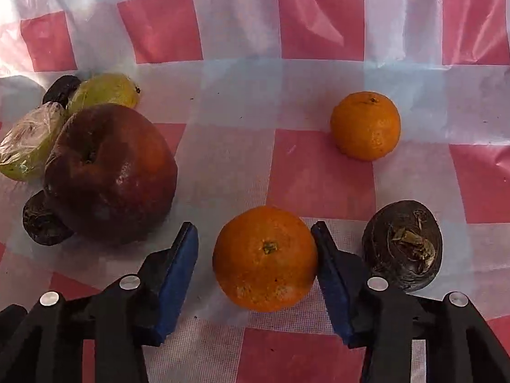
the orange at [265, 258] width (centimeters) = 4
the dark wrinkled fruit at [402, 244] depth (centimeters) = 10
